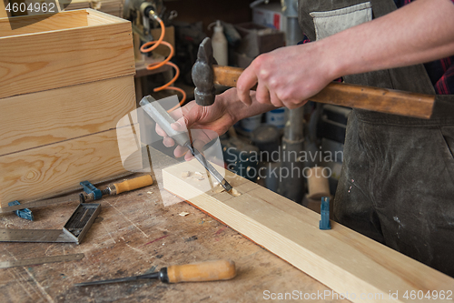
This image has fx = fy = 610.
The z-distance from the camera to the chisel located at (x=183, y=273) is 29 inches.
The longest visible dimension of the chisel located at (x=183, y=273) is 8 inches.
